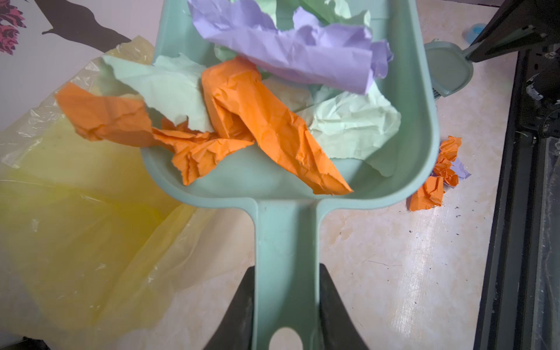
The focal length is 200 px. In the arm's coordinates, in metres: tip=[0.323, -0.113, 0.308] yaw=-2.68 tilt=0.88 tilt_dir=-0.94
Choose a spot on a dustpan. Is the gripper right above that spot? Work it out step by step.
Dustpan: at (284, 261)
Where the gripper would land: (280, 280)
Gap right in the image ≈ 0.005 m
Gap up in the image ≈ 0.009 m
Image right, in the arm's axes = (cos(yaw), sin(yaw)) = (cos(-2.68), sin(-2.68)) = (-0.895, -0.445)
Image up, in the arm's axes = (-sin(yaw), cos(yaw)) = (0.445, -0.895)
Move = gap right × image right + gap up × image up = 0.005 × (-0.895, -0.445) + 0.009 × (0.445, -0.895) = (0.000, -0.010) m
Target = tip + move = (0.323, -0.113) + (0.000, -0.010) = (0.323, -0.123) m
Distance to move = √(0.000² + (-0.010)²) = 0.010 m
Lined up (within 0.02 m)? 0.010 < 0.02, so yes
